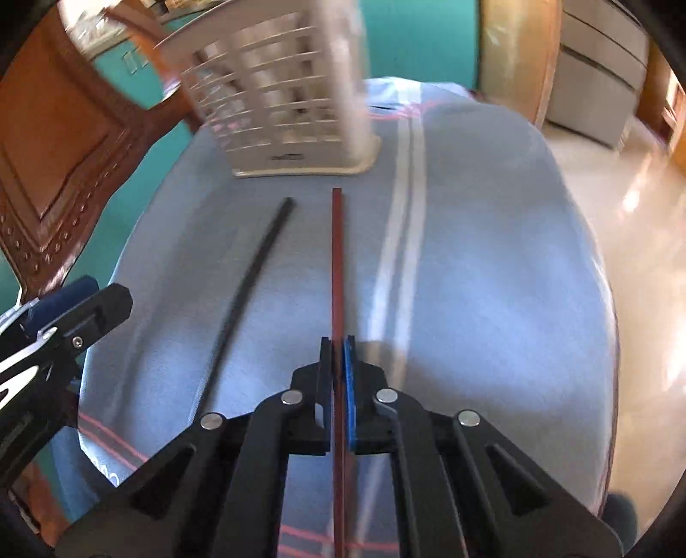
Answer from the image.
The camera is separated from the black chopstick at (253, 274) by 16 centimeters.
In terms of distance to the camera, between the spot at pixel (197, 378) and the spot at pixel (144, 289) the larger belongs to the spot at pixel (144, 289).
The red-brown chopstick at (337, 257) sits 15 centimeters from the camera.
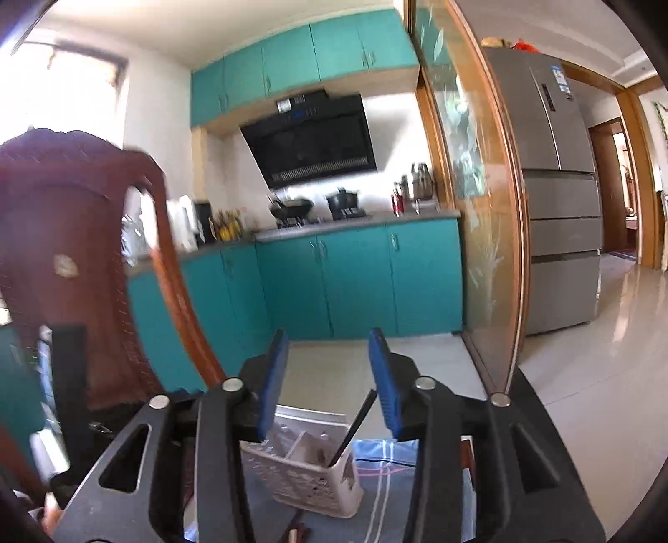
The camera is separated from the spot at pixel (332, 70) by 136 centimeters.
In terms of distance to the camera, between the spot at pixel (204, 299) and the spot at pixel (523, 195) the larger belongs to the spot at pixel (204, 299).
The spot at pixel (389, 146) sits 182 centimeters from the camera.
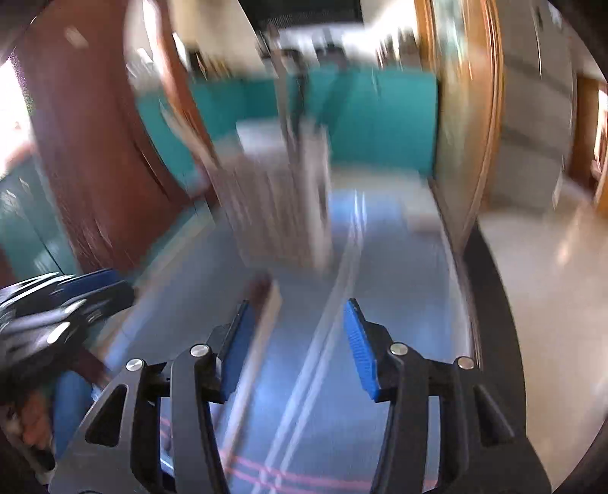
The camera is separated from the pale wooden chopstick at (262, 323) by 24 centimeters.
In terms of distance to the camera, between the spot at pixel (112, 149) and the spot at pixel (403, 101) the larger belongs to the spot at pixel (403, 101).
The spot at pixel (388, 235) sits 30 centimeters from the camera.
